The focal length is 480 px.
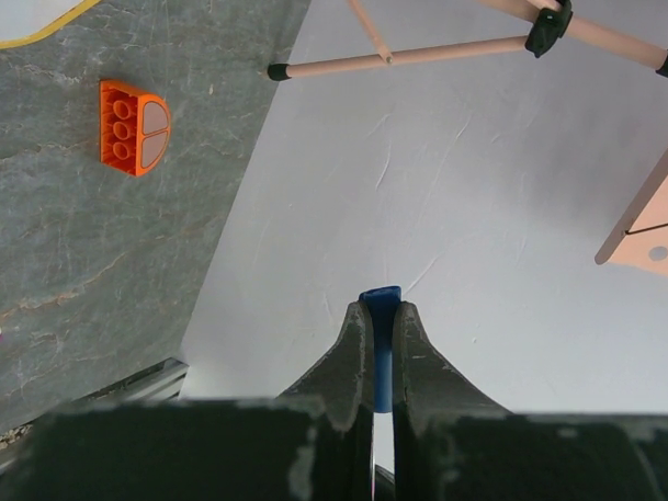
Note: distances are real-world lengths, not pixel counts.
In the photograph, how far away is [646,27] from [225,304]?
662mm

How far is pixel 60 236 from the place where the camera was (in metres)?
0.38

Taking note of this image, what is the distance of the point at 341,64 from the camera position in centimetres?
54.2

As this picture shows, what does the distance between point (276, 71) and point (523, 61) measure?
1.016ft

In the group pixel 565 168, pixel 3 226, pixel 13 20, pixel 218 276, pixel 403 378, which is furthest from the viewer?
pixel 218 276

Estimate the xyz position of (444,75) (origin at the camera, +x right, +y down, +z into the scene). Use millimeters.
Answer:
(144, -228, 606)

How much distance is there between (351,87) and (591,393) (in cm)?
51.4

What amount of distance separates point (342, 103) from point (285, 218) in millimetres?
173

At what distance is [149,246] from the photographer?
0.49 meters

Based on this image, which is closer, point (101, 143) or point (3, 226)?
point (3, 226)

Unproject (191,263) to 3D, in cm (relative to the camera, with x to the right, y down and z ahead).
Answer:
(-17.0, 1.6, 59.8)

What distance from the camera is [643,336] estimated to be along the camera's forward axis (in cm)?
56.4

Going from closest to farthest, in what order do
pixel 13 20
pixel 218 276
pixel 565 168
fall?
pixel 13 20 → pixel 565 168 → pixel 218 276

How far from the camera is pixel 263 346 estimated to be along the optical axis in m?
0.68

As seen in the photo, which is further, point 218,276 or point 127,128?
point 218,276

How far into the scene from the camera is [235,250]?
26.43 inches

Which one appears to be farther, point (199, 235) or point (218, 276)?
point (218, 276)

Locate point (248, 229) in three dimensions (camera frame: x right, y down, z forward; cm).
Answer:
(-11.5, -2.8, 67.1)

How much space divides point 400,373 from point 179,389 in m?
0.69

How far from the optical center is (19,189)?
0.33 m

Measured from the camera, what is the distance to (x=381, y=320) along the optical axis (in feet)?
0.42

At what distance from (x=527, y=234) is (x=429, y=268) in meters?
0.14

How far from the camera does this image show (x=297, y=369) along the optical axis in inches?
26.59
